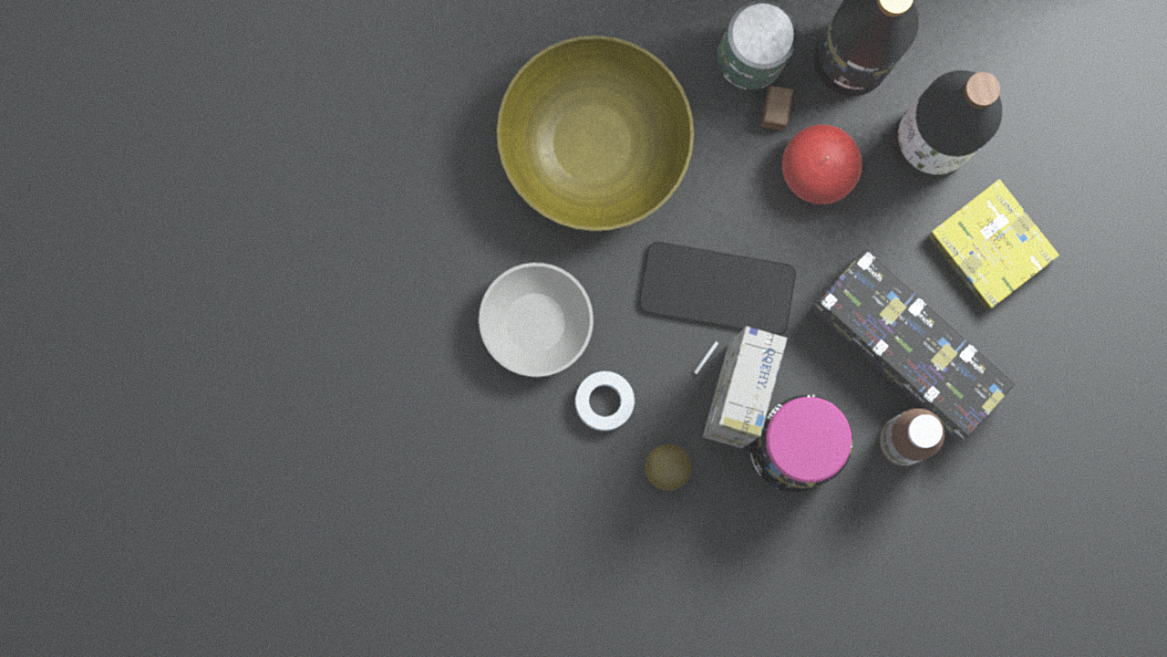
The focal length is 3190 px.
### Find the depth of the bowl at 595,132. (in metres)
3.13 meters.

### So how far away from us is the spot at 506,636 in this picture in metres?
3.08 meters.

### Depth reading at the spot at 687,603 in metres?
3.09 meters.

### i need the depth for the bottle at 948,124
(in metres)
2.94 meters.

